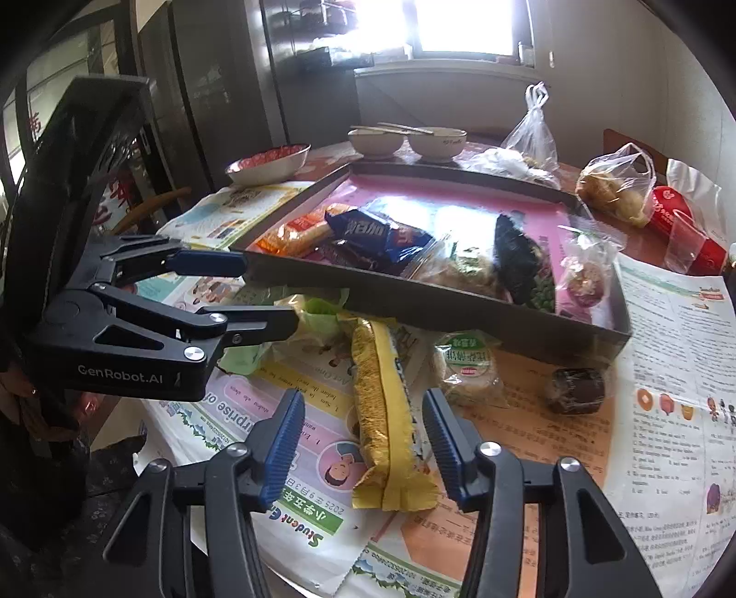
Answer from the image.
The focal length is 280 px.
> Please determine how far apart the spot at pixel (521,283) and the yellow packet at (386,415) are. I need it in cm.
Just about 10.0 cm.
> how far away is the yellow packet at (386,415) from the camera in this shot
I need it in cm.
That's 11.9 cm.
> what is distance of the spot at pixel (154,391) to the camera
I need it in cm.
The spot at pixel (154,391) sits about 7.7 cm away.
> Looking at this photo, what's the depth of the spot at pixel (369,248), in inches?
It's 7.3 in away.
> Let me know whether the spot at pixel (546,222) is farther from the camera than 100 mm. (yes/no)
Yes.
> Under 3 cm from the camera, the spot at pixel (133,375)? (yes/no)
No.
